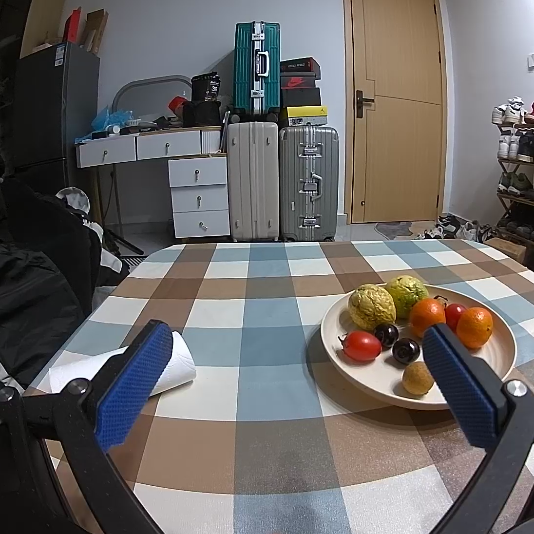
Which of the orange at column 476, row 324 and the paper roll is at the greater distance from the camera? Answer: orange
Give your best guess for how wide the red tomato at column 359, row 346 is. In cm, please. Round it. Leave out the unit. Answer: 3
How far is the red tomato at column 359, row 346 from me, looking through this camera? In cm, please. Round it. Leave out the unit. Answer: 27
